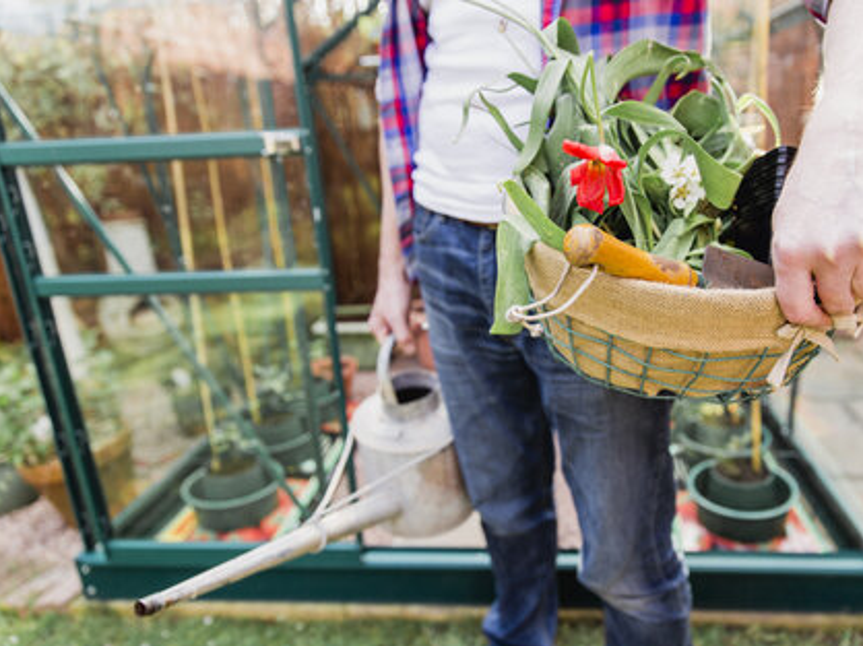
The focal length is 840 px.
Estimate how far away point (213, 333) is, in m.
2.070
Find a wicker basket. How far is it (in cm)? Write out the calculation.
Position in the image: (667, 333)
Opposite edges: (539, 306), (830, 349)
Size in the image = sqrt((830 - 539)**2 + (349 - 306)**2) = 294 px
Real size ~ 26.2 cm
Depth = focal length * real size / size in the image = 840 * 26.2 / 294 = 74.9 cm
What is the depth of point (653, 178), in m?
0.832
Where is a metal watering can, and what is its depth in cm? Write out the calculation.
Position in the image: (387, 496)
Opposite edges: (135, 611), (449, 426)
Size in the image = sqrt((449 - 135)**2 + (611 - 426)**2) = 364 px
Real size ~ 54.5 cm
Depth = focal length * real size / size in the image = 840 * 54.5 / 364 = 125.8 cm
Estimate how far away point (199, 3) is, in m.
1.577
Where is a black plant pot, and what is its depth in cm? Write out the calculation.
Position in the image: (742, 502)
Opposite edges: (688, 490), (789, 510)
Size in the image = sqrt((789 - 688)**2 + (510 - 490)**2) = 103 px
Real size ~ 21.1 cm
Depth = focal length * real size / size in the image = 840 * 21.1 / 103 = 172.1 cm
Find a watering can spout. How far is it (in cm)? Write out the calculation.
Position in the image: (279, 550)
Opposite edges: (135, 611), (399, 498)
Size in the image = sqrt((399 - 135)**2 + (611 - 498)**2) = 287 px
Real size ~ 37.5 cm
Depth = focal length * real size / size in the image = 840 * 37.5 / 287 = 109.8 cm
